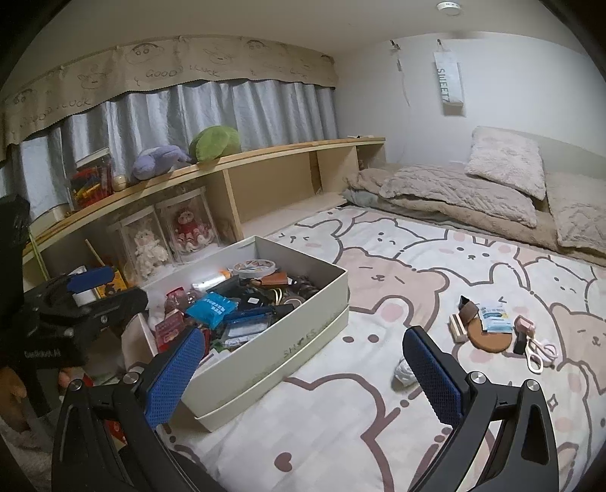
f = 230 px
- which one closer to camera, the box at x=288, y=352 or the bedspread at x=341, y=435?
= bedspread
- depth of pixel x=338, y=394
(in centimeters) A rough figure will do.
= 29
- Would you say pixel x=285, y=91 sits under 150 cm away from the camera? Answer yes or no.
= Yes
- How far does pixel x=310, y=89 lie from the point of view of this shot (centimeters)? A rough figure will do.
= 109
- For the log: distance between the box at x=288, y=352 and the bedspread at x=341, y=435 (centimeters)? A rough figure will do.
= 14
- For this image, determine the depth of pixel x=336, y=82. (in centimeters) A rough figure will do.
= 119
